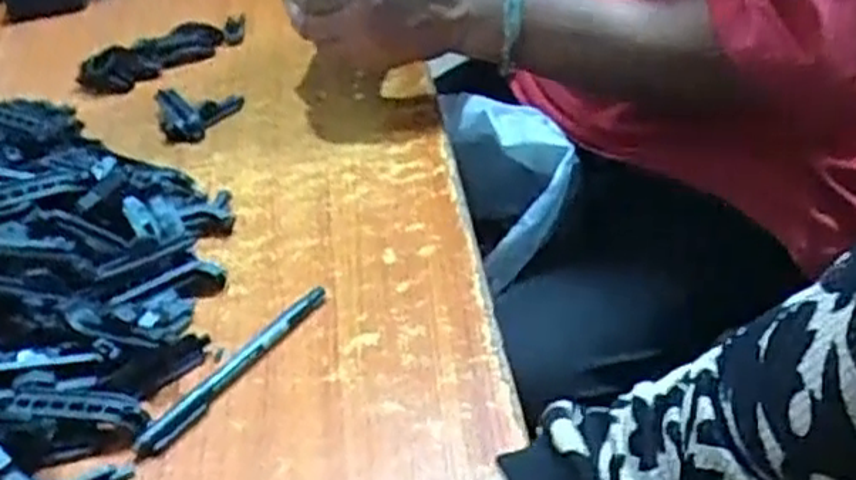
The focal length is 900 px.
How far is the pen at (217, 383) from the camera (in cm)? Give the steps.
Opposite edges: (137, 454), (325, 290)
True size parallel to the image plane: about 13.3 cm
Apparent size = sqrt((325 - 137)^2 + (454 - 290)^2) = 249 px
Distance = focal length * true size / apparent size = 900 * 13.3 / 249 = 48.1 cm
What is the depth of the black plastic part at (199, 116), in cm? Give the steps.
Opposite edges: (154, 97), (243, 106)
True size parallel to the image plane: about 7.0 cm
Apparent size = sqrt((243 - 154)^2 + (106 - 97)^2) = 89 px
Distance = focal length * true size / apparent size = 900 * 7.0 / 89 = 70.8 cm
